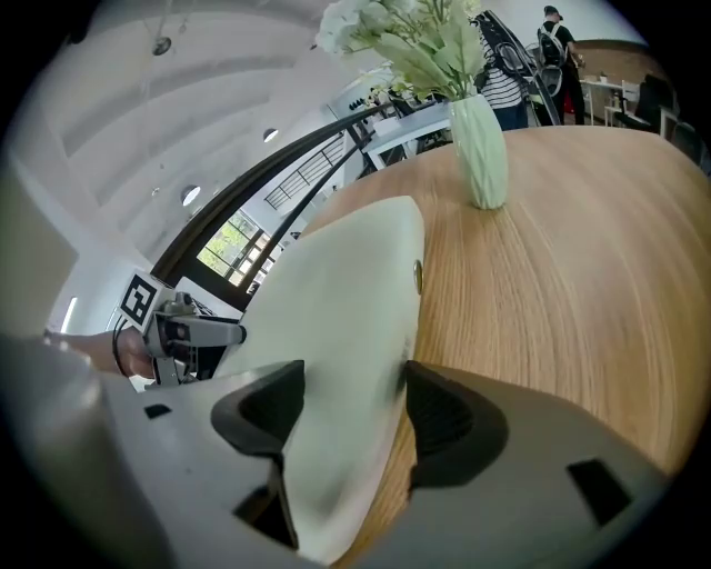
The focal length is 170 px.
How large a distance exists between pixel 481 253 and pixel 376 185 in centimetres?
35.0

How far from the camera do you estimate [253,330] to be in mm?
159

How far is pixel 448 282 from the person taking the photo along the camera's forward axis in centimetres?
14.8

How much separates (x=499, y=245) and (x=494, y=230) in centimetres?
2.2

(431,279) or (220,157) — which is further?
(220,157)

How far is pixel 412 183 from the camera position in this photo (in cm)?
30.2

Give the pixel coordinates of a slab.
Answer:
(344,300)

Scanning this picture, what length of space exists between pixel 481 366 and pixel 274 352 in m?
0.156

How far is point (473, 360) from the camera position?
0.328 feet

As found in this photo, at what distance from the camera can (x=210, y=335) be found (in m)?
0.147

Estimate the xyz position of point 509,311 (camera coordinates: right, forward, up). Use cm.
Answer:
(12.2, 10.4, -2.5)

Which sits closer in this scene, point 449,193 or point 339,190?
point 449,193

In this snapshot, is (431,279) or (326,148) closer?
(431,279)

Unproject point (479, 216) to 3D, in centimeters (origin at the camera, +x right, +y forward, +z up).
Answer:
(15.0, 16.9, 7.8)

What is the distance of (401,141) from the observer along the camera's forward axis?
830 millimetres

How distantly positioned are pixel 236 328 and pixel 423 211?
0.303 metres

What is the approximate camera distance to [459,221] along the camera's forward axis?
0.182m

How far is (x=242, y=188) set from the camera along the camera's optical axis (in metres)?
0.457
